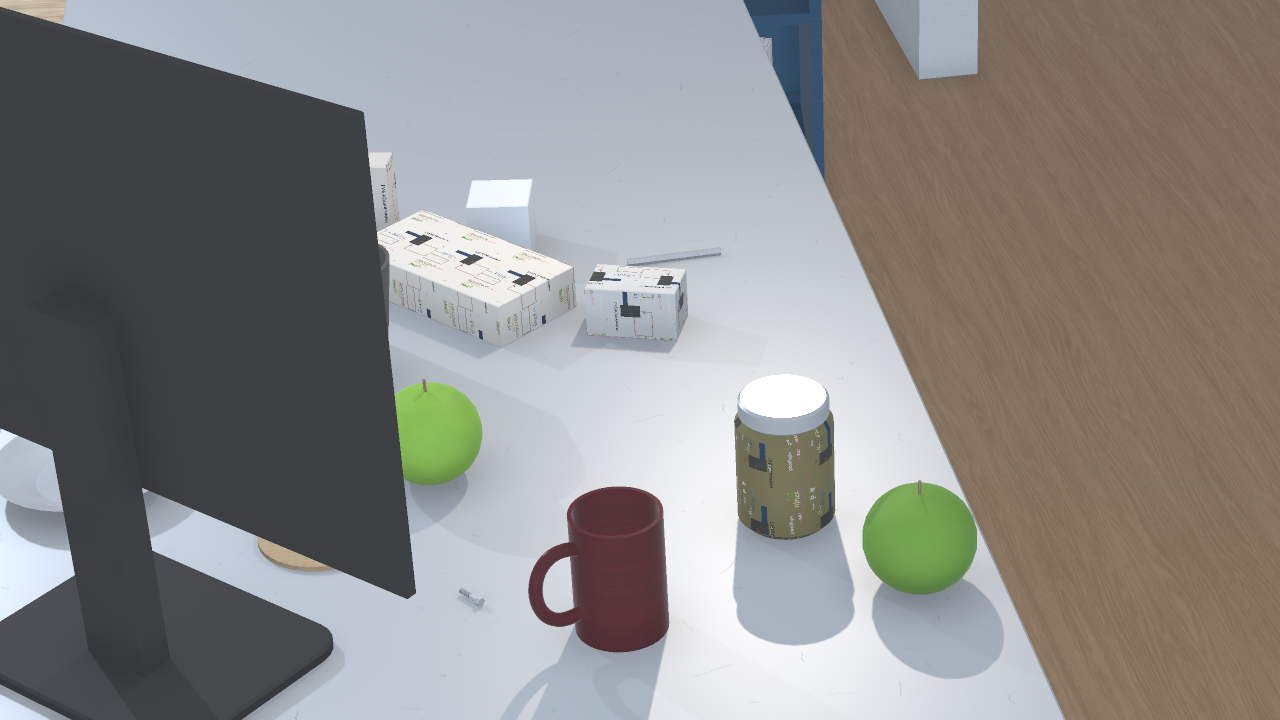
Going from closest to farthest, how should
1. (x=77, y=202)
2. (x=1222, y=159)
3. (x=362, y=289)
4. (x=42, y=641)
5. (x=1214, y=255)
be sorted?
(x=362, y=289)
(x=77, y=202)
(x=42, y=641)
(x=1214, y=255)
(x=1222, y=159)

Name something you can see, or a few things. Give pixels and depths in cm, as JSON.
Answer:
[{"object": "box", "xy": [636, 302], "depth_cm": 221.8}, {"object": "jar", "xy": [784, 457], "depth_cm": 191.6}]

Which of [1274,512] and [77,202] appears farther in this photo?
[1274,512]

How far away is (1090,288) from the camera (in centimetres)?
372.6

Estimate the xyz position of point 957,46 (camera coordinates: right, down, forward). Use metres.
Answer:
(0.515, -0.508, 4.357)

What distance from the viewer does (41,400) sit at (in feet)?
5.95

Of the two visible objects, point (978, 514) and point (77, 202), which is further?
point (978, 514)

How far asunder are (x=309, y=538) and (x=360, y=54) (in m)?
1.20

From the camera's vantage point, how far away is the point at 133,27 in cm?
290.2

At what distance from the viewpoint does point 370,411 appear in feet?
5.24

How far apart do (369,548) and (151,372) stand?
0.634ft

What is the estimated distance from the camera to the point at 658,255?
7.718 feet

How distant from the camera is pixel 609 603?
5.991 feet

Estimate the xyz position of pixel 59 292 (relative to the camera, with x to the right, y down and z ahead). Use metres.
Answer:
(-0.377, -0.044, 1.747)

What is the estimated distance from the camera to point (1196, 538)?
3169 mm

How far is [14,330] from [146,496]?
288mm

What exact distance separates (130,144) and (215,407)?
177 mm

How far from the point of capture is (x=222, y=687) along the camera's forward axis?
5.956 feet
